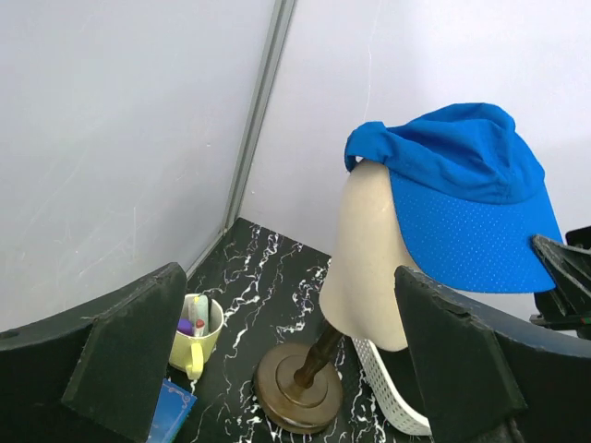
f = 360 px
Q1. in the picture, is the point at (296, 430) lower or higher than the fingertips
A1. In the picture, the point at (296, 430) appears lower than the fingertips.

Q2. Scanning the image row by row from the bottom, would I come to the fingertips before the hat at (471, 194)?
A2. Yes.

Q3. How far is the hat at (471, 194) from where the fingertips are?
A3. Around 238 millimeters to the hat at (471, 194).

